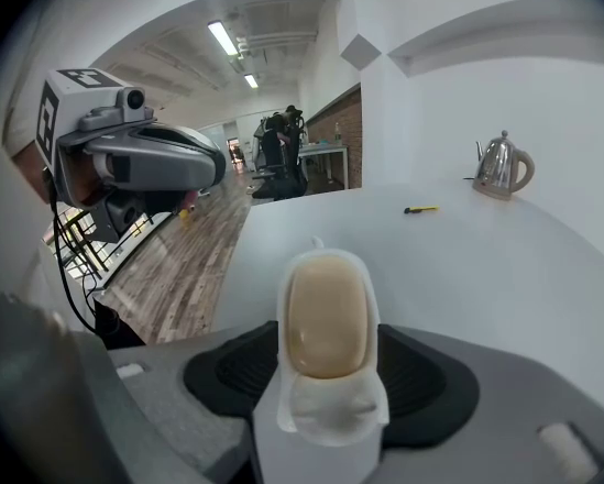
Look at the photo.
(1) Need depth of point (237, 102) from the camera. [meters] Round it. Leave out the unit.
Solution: 3.8
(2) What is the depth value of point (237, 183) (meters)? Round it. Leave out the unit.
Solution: 4.1
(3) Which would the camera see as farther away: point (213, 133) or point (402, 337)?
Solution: point (213, 133)
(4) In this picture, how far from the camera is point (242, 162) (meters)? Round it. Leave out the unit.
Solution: 4.5
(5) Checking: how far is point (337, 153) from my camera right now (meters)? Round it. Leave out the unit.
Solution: 2.4
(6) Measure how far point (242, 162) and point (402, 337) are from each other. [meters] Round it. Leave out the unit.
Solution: 5.3
